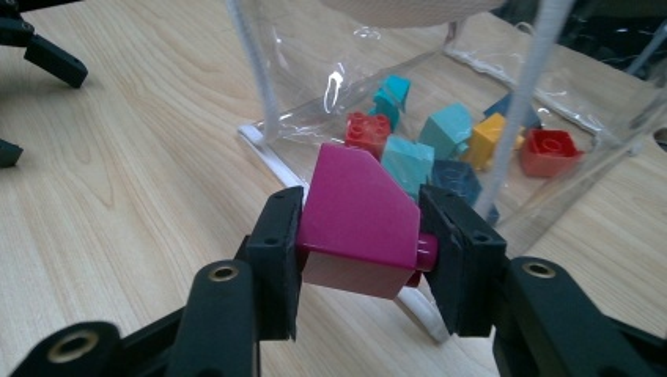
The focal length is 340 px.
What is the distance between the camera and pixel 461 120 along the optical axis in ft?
0.80

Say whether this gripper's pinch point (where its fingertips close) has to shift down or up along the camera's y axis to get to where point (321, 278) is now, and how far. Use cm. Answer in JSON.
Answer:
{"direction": "down", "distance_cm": 1.7}

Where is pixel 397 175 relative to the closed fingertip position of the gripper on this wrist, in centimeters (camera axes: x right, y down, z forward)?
(3.2, -1.5, 10.3)

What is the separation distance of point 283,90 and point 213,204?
134 millimetres

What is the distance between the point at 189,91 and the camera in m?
0.30

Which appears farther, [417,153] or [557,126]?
[557,126]

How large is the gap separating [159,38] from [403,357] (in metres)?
0.37

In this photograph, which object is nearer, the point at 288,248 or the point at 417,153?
the point at 288,248

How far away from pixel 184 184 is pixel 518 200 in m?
0.23

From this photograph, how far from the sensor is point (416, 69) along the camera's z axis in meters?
0.34

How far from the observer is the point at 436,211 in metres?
0.09

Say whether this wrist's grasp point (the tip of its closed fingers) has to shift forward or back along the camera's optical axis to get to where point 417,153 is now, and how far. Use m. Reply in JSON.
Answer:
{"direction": "forward", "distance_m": 0.101}

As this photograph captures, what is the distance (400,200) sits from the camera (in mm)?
93

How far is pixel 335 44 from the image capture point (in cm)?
36.3

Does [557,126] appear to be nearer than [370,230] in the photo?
No

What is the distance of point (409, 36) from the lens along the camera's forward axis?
38.4 centimetres

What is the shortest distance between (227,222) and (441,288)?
6.29 inches

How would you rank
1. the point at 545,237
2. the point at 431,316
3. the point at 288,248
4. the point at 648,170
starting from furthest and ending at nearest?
the point at 648,170
the point at 545,237
the point at 431,316
the point at 288,248

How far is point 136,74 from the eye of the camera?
0.31m

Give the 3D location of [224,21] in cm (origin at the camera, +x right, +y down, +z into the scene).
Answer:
(-12.3, -18.9, 38.4)

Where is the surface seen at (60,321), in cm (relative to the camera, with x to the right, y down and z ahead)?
(-13.8, 6.7, 17.2)

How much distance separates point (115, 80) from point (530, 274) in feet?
1.15

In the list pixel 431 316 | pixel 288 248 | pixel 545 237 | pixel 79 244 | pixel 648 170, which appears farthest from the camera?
pixel 648 170

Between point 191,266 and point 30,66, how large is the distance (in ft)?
0.89

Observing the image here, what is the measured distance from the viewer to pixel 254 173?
0.24m

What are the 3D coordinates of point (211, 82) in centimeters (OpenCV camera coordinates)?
(-11.0, -9.6, 30.9)

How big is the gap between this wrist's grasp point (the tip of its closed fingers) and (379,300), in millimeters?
95
